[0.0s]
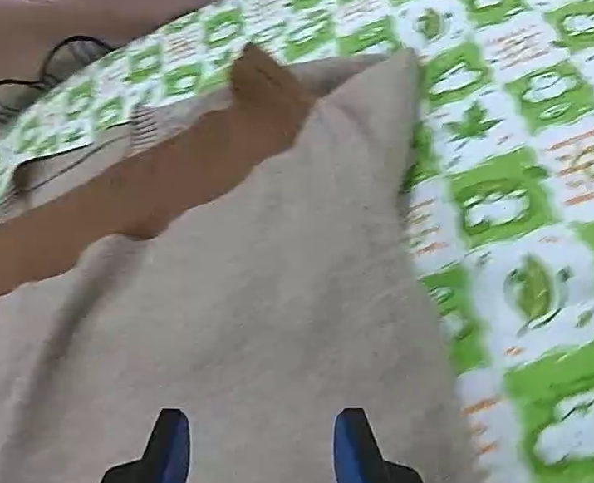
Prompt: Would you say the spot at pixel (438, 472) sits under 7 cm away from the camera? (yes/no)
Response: no

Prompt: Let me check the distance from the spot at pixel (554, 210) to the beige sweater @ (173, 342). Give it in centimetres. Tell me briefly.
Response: Straight line: 16.2 cm.

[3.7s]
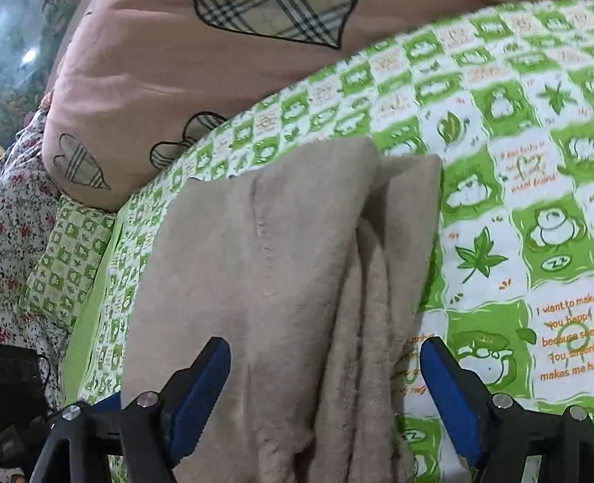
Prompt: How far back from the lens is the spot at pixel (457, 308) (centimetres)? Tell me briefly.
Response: Depth: 11.9 cm.

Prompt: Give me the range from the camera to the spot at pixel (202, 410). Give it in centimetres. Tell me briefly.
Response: Approximately 7.9 cm.

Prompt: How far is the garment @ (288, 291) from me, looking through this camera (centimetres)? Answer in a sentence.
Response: It's roughly 12.6 cm from the lens.

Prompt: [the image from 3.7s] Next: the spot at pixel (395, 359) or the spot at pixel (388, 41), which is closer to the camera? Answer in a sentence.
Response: The spot at pixel (395, 359) is nearer the lens.

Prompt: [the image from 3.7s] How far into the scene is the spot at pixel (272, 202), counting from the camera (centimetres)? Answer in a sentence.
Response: It's about 17.1 cm away.

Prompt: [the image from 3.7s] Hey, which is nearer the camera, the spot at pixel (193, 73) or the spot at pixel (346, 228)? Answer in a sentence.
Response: The spot at pixel (346, 228) is nearer.

